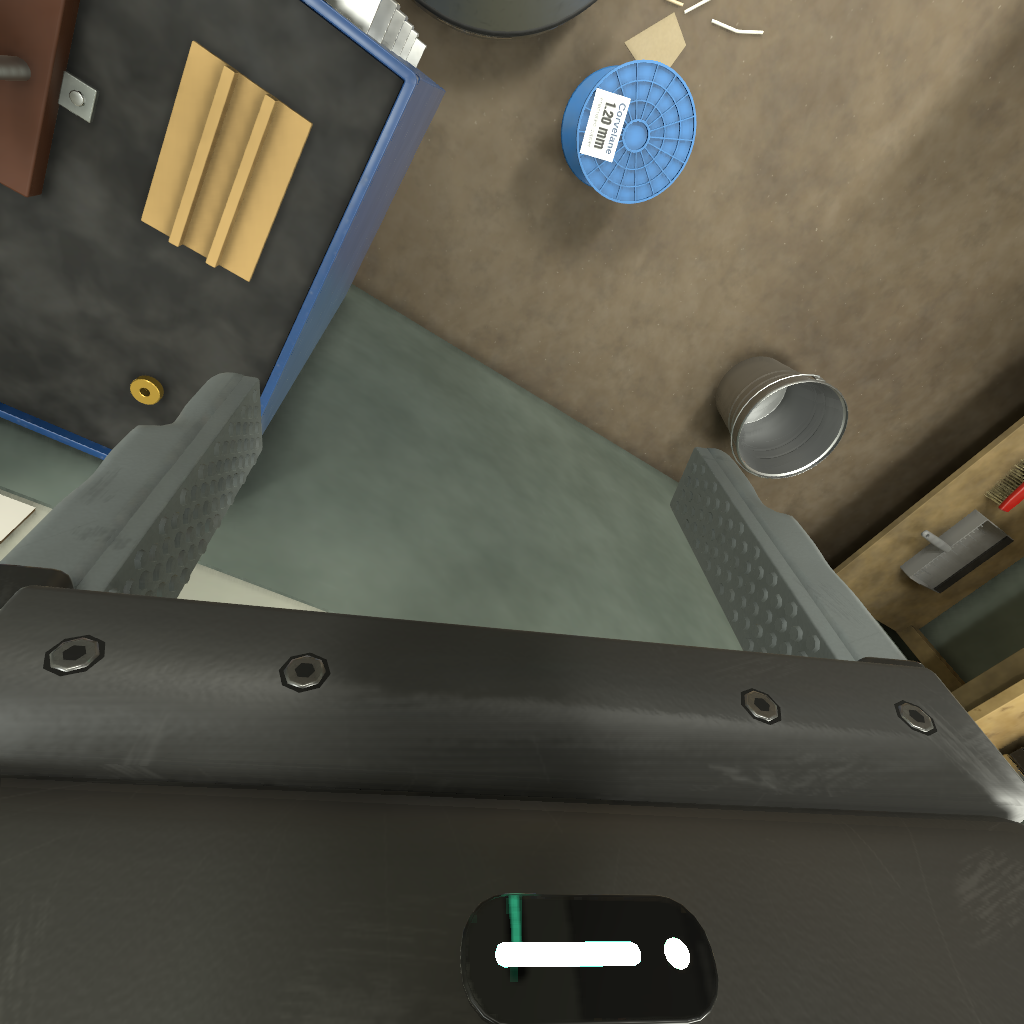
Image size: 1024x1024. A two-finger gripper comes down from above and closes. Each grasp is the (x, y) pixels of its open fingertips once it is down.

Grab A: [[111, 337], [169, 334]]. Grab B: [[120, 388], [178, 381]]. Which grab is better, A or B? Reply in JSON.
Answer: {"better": "B", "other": "misses"}

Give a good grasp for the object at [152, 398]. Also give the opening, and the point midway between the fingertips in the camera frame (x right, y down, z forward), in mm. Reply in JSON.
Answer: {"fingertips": [[127, 367], [172, 404]], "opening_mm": 48, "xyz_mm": [-351, -122, 560]}

